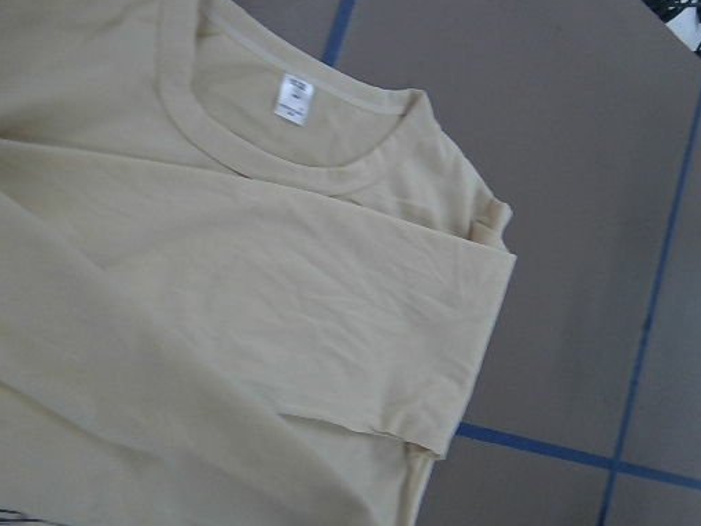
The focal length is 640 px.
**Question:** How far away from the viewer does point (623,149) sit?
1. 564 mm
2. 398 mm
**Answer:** 1

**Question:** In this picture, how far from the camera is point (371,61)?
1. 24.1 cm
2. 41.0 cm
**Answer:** 2

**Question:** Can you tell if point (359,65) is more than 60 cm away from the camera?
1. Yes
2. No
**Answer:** 2

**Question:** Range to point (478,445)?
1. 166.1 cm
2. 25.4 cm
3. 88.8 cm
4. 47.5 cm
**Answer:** 4

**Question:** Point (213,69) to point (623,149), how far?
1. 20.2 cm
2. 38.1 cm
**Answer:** 2

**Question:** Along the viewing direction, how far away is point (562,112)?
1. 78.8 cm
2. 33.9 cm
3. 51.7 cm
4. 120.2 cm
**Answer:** 3

